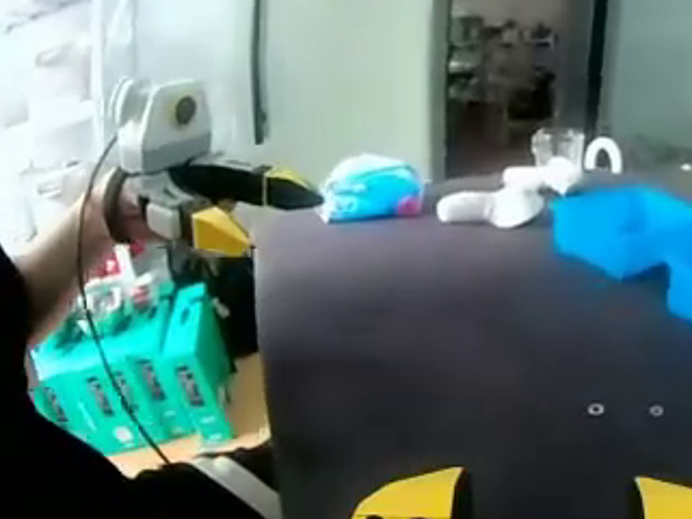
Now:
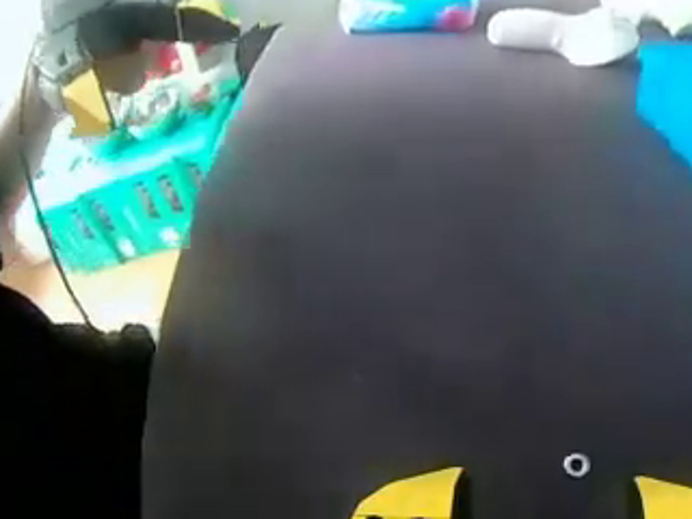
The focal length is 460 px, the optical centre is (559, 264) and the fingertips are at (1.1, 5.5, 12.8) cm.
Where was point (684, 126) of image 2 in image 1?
[590, 245]
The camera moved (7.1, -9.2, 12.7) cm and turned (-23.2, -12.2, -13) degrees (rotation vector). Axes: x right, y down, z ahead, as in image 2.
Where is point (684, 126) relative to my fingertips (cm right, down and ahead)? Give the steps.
Match in image 1: (590, 245)
Lens distortion: too large to triangulate
Estimated depth ≈ 29.4 cm
Right of the camera ≈ 8.4 cm
Down from the camera ≈ -9.4 cm
Offset = (right, down, depth) - fingertips = (8.4, -9.4, 29.4) - (1.1, 5.5, 12.8) = (7.3, -14.9, 16.6) cm
If I closed now, would that point be between the fingertips? no
